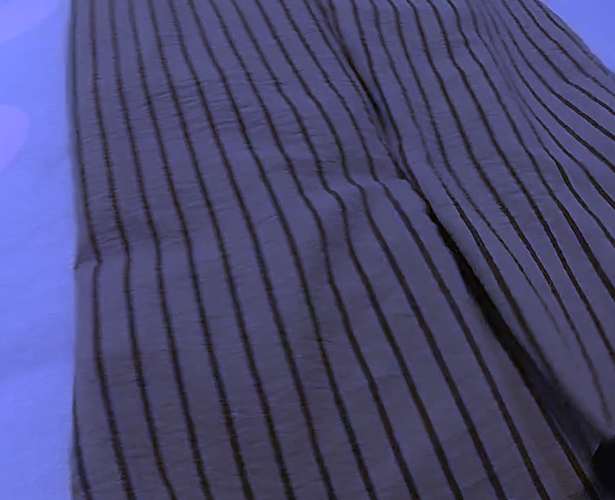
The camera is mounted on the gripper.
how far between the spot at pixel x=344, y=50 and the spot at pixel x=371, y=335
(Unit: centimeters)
17.1

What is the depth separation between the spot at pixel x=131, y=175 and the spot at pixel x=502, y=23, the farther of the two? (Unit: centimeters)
8.4

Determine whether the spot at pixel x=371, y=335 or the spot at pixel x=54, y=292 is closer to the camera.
spot at pixel x=371, y=335

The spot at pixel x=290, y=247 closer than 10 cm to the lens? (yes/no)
No

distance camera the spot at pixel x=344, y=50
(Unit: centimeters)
30.4

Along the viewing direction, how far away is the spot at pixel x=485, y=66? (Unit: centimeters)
29.5

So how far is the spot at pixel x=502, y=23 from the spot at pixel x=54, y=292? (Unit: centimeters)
27.8

